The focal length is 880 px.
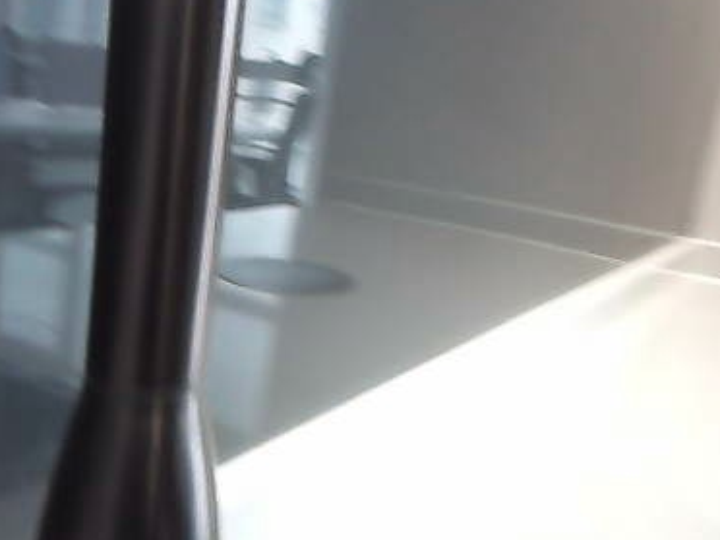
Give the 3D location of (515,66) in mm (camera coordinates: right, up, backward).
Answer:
(97, 128, -575)

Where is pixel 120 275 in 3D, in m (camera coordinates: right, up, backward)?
(-0.043, -0.001, -0.157)

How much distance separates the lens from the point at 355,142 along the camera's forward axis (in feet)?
1.361

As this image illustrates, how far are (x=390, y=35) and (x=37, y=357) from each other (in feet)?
0.792

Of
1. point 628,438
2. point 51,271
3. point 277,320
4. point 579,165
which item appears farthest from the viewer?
point 579,165

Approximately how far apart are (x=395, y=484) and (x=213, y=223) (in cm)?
33.9

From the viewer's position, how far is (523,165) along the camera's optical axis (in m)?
0.625

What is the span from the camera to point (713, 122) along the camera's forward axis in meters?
1.181

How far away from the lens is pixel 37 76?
0.240 m

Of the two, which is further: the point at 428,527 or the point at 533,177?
the point at 533,177

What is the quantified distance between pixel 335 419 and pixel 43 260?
7.83 inches

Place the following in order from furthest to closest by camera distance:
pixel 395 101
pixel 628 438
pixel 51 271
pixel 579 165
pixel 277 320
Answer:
pixel 579 165
pixel 628 438
pixel 395 101
pixel 277 320
pixel 51 271

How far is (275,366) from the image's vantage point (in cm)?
39.0

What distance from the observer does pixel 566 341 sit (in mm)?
739

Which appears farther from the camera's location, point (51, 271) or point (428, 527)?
point (428, 527)

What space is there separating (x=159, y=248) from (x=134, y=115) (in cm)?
2.4

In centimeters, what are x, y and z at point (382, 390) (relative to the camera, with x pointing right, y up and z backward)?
(1.2, -6.5, -47.1)

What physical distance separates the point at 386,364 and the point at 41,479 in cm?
24.8

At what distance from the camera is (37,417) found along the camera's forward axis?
26.8 centimetres

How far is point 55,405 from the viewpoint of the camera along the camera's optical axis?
0.900ft

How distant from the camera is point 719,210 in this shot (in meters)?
1.231

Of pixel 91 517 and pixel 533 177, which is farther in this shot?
pixel 533 177

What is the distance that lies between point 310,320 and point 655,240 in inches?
28.53
